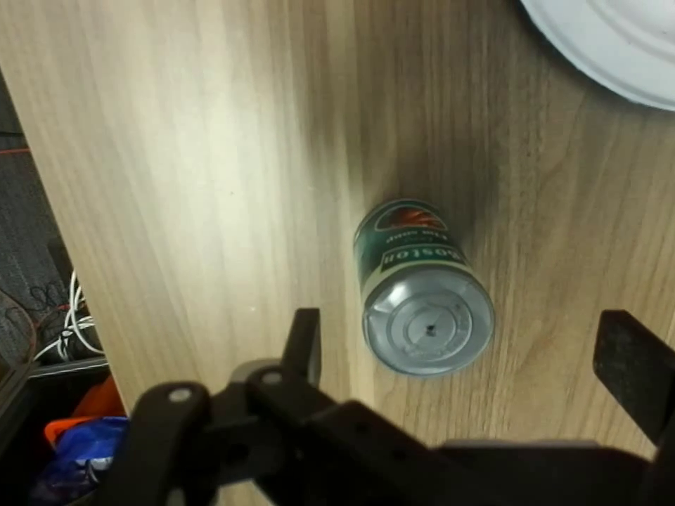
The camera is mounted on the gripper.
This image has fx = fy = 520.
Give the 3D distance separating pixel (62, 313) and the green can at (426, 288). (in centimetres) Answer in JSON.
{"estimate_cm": 157.1}
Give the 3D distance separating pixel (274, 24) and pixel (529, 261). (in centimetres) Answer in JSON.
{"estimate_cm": 14.9}
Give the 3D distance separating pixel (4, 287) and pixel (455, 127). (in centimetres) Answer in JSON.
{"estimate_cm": 158.6}
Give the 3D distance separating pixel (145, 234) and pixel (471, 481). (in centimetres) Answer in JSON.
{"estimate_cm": 18.7}
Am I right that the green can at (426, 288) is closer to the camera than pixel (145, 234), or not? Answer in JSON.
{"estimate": true}
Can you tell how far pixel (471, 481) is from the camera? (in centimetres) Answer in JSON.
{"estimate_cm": 7.5}
